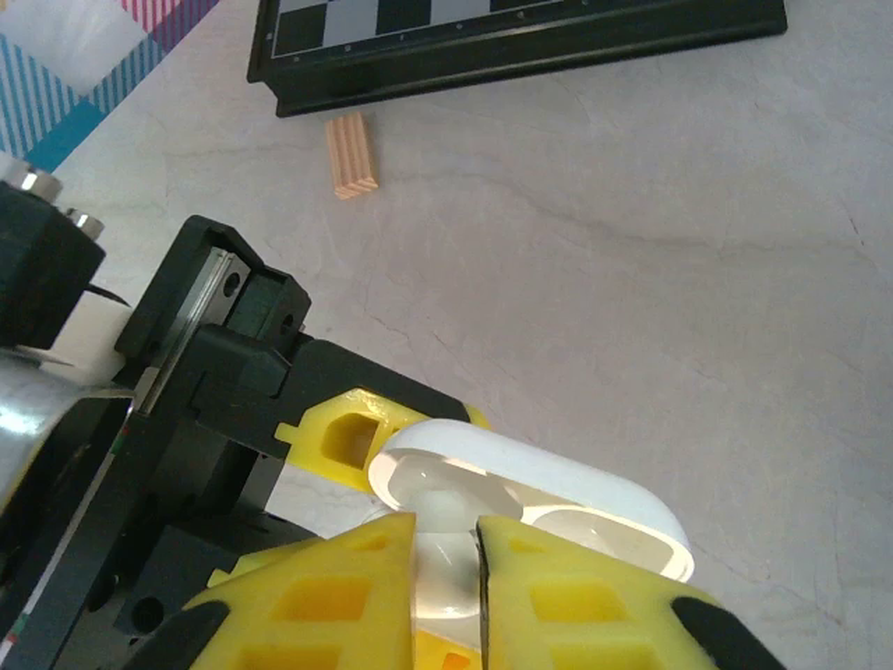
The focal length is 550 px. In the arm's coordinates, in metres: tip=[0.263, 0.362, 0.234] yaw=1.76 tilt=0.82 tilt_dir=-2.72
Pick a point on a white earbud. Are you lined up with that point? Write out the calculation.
White earbud: pixel (447, 572)
Going straight down, the gripper lands at: (456, 542)
Offset right in the picture ~ -0.001 m
Offset up in the picture ~ -0.006 m
Picture right, in the arm's axes = (cos(yaw), sin(yaw)) = (cos(1.76), sin(1.76)) = (-0.188, 0.982)
Picture up, in the arm's axes = (-sin(yaw), cos(yaw)) = (-0.982, -0.188)
Move = offset right * picture right + offset up * picture up = -0.001 * (-0.188, 0.982) + (-0.006) * (-0.982, -0.188) = (0.006, 0.000) m
New position = tip + move = (0.263, 0.362) + (0.006, 0.000) = (0.269, 0.362) m
Distance to move = sqrt(0.006**2 + 0.000**2) = 0.006 m
Lined up (within 0.02 m)? 0.006 < 0.02, so yes
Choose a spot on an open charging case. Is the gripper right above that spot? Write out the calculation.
Open charging case: pixel (586, 500)
Going straight down, the gripper lands at: (456, 542)
Offset right in the picture ~ 0.024 m
Offset up in the picture ~ 0.007 m
Picture right, in the arm's axes = (cos(yaw), sin(yaw)) = (cos(1.76), sin(1.76)) = (-0.188, 0.982)
Picture up, in the arm's axes = (-sin(yaw), cos(yaw)) = (-0.982, -0.188)
Move = offset right * picture right + offset up * picture up = 0.024 * (-0.188, 0.982) + 0.007 * (-0.982, -0.188) = (-0.011, 0.022) m
New position = tip + move = (0.263, 0.362) + (-0.011, 0.022) = (0.252, 0.384) m
Distance to move = sqrt((-0.011)**2 + 0.022**2) = 0.025 m
Lined up (within 0.02 m)? 0.025 >= 0.02, so no
